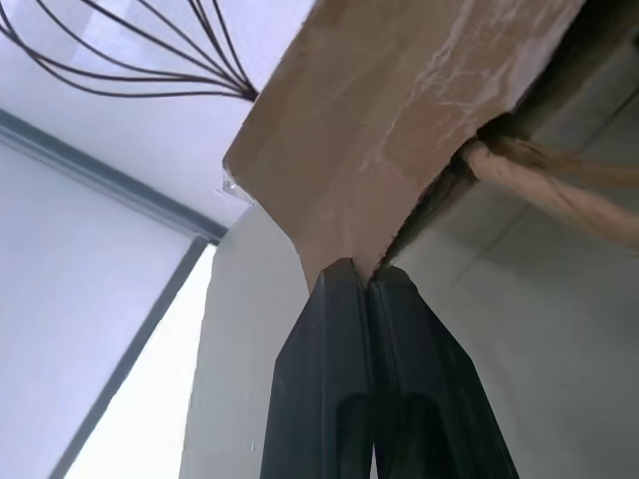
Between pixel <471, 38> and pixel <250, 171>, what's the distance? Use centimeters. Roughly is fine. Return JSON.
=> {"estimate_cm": 12}
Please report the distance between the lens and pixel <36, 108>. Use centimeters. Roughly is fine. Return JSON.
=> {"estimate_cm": 67}
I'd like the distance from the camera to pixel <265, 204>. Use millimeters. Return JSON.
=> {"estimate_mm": 173}
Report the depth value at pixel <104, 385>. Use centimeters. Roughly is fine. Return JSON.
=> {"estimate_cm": 85}
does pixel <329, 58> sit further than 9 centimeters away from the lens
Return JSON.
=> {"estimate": true}
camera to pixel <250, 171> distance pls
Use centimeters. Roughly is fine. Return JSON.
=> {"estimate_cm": 18}
